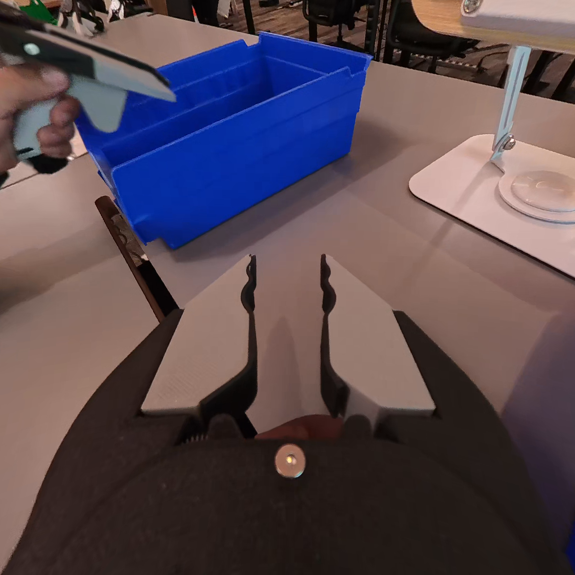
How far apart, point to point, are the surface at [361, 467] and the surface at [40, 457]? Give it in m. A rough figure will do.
Approx. 0.24 m

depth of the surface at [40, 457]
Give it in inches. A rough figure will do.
Approx. 7 in

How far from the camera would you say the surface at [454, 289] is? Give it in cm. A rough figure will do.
Approx. 22 cm

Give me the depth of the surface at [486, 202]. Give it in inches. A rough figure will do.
Approx. 11 in

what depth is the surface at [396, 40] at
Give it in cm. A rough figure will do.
Approx. 163 cm

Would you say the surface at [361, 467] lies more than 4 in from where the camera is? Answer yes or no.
No

